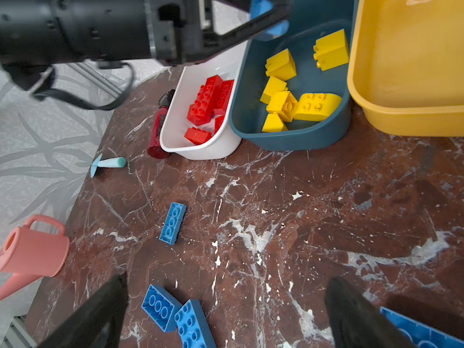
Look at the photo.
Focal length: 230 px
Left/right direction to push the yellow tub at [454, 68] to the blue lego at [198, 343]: left.
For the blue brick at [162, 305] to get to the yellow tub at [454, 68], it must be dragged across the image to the right.
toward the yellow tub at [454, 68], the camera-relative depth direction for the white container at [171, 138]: closer
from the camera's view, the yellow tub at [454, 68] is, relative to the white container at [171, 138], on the right.
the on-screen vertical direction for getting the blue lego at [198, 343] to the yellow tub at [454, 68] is up
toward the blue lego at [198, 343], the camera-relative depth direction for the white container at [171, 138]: closer
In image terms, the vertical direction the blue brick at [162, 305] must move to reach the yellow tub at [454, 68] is up.
